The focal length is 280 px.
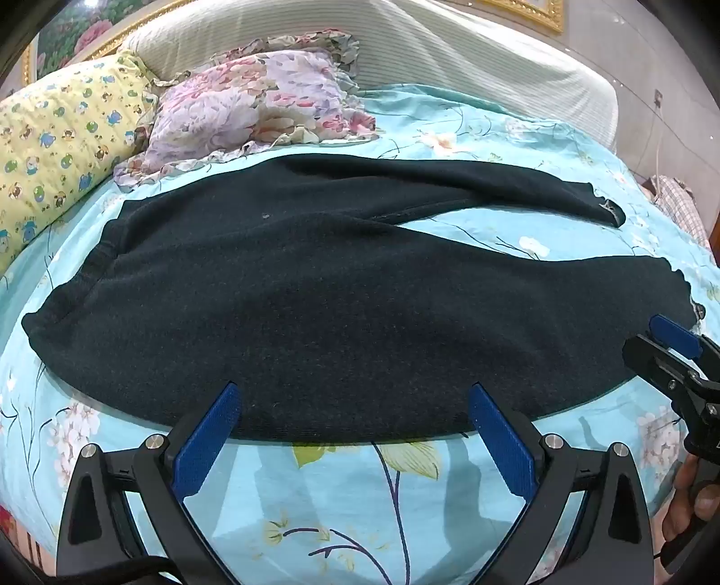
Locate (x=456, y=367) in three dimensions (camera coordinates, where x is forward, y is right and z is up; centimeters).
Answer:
(13.3, 5.2, -3.4)

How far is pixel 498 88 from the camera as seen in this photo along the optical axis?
1.493 feet

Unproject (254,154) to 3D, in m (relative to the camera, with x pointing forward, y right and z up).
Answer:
(0.362, -0.153, 0.225)

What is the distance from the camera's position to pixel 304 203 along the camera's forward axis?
0.771 feet

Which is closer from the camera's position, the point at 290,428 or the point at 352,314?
the point at 290,428

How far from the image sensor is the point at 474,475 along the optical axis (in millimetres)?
101

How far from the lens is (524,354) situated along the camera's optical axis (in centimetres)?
13.5

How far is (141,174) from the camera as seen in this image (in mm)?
345

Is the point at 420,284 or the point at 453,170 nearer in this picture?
the point at 420,284

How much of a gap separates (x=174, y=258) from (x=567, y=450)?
241mm

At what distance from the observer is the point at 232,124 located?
1.172 ft

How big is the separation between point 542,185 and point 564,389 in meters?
0.265

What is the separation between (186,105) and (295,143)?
23.7 cm

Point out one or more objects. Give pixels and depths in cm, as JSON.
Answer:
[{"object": "turquoise floral bedsheet", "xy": [342, 496], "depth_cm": 9.8}]

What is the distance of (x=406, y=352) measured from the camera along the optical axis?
5.40 inches

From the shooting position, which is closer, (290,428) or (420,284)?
(290,428)

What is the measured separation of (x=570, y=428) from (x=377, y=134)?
486 millimetres

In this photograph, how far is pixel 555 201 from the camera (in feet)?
0.871
